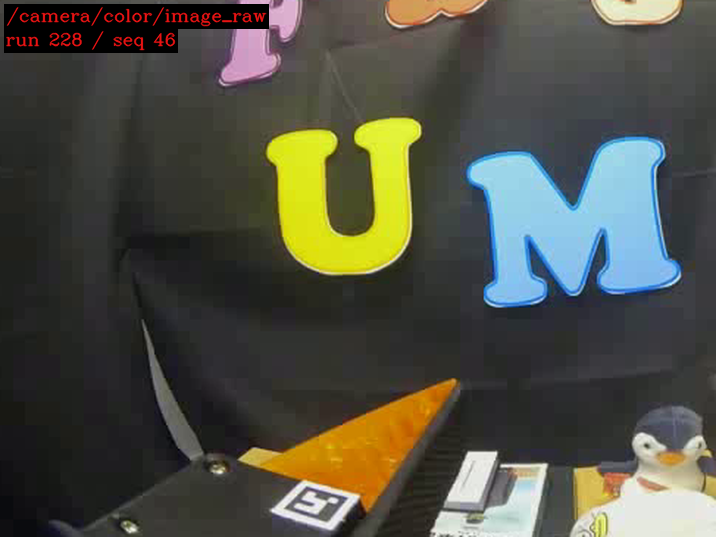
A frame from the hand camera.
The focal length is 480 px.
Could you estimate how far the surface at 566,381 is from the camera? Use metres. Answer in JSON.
{"answer_m": 0.770}
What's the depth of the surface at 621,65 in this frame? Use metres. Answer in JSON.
{"answer_m": 0.685}
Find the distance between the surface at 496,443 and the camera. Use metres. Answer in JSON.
{"answer_m": 0.840}
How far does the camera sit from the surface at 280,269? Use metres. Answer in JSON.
{"answer_m": 1.009}
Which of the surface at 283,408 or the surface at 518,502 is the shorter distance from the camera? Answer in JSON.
{"answer": "surface at 518,502"}
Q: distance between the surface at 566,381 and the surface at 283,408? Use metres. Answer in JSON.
{"answer_m": 0.611}
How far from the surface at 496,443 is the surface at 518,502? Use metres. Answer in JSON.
{"answer_m": 0.253}
